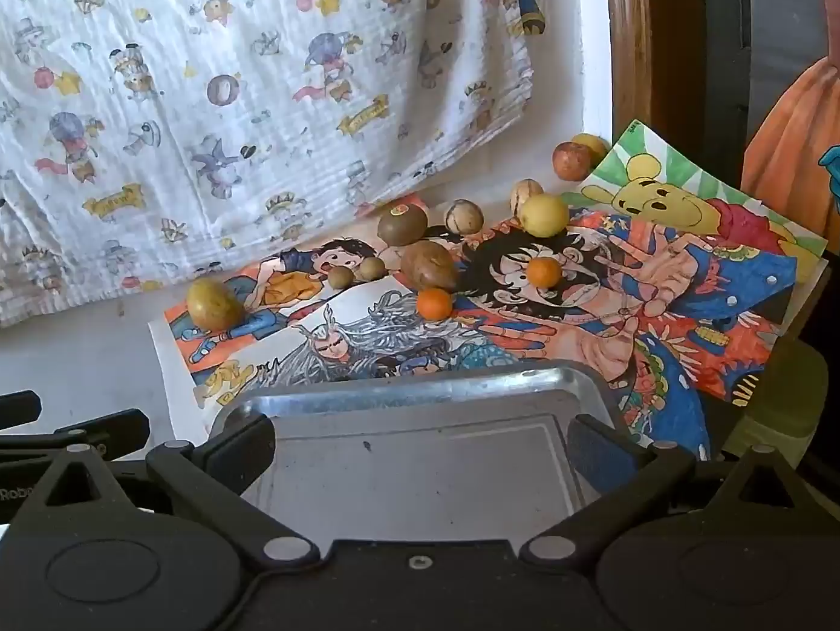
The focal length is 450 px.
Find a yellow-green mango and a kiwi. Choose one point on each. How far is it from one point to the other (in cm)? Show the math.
Yellow-green mango: at (214, 304), depth ≈ 44.5 cm
Kiwi: at (402, 223), depth ≈ 54.7 cm
Offset in the image plane ≈ 21.9 cm
Depth offset = 54.7 − 44.5 = 10.2 cm
Total distance = √(offset in the image plane² + depth offset²) = √(21.9² + 10.2²) = 24.2 cm
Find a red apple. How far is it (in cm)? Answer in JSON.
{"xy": [571, 159], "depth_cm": 65.6}
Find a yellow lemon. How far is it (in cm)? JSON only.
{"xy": [544, 215], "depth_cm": 52.4}
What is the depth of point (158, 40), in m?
0.353
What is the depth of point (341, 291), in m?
0.505
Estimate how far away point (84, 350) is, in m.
0.477
